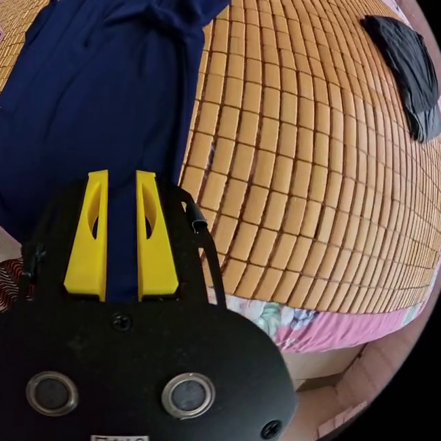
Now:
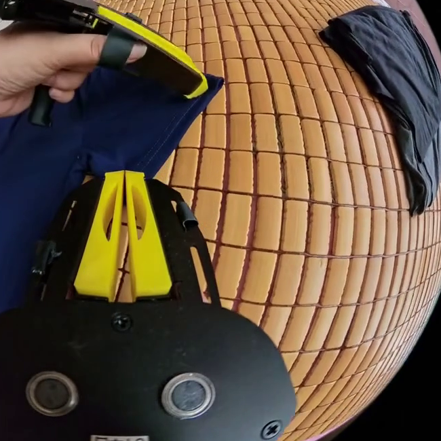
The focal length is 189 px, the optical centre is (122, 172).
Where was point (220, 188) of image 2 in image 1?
[322, 78]
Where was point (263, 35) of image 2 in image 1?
[325, 6]
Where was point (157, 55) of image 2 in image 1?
moved
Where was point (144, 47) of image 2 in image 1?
moved
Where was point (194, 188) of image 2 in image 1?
[309, 74]
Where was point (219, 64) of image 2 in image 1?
[304, 12]
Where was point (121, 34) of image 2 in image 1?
moved
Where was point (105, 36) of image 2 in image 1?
moved
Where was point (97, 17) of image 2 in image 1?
moved
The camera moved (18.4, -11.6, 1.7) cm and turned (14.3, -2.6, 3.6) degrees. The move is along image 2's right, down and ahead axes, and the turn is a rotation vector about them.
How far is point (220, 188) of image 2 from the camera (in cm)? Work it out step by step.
Match in image 1: (322, 78)
Lens distortion: too large to triangulate
Depth ≈ 14.3 cm
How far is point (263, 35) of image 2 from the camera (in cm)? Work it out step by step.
Match in image 1: (325, 6)
Lens distortion: too large to triangulate
Depth ≈ 16.8 cm
